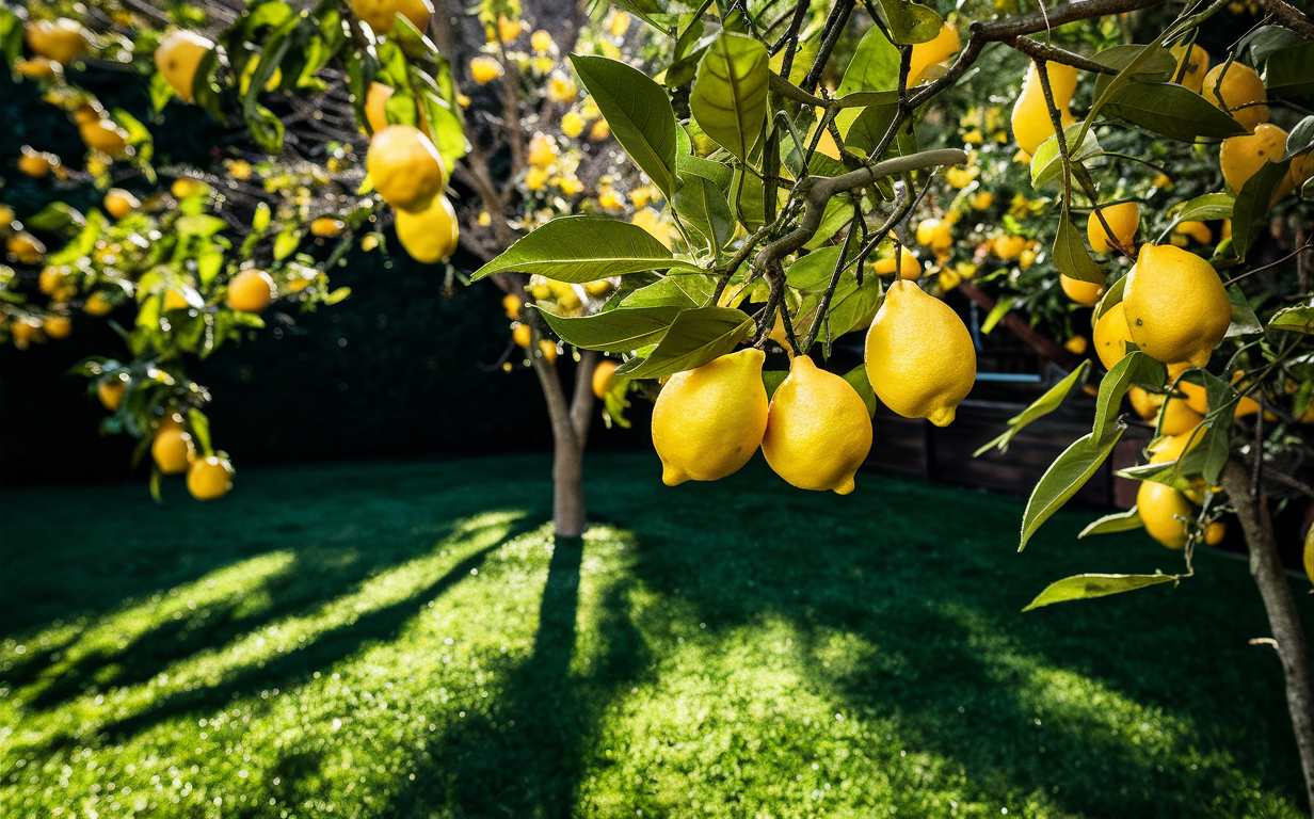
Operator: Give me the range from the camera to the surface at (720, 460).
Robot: 17.9 in.
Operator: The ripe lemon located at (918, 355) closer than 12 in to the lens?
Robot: Nope.
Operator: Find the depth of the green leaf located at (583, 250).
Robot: 16.4 in.
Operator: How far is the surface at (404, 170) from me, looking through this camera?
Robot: 27.7 in.
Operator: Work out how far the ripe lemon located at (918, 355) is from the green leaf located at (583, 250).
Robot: 7.9 in.
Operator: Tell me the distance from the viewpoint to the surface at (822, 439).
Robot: 18.1 in.
